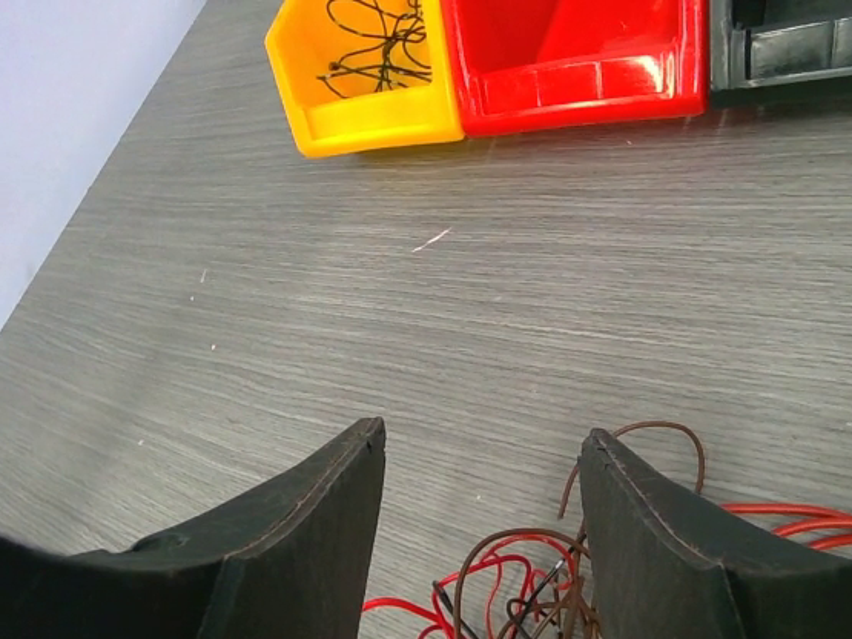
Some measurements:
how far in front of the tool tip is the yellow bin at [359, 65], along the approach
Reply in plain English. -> Projected onto the approach axis, the distance from the fingertips to the yellow bin at [359, 65] comes to 30 cm.
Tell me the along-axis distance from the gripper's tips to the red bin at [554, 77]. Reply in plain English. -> The forward offset of the red bin at [554, 77] from the gripper's fingertips along the tool axis is 19 cm.
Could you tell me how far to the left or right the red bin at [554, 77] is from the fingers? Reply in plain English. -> The lateral shift required before the jaws line up with the red bin at [554, 77] is 3 cm right.
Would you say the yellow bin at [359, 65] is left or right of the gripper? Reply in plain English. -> Aligning the TCP with the yellow bin at [359, 65] requires a shift to the left.
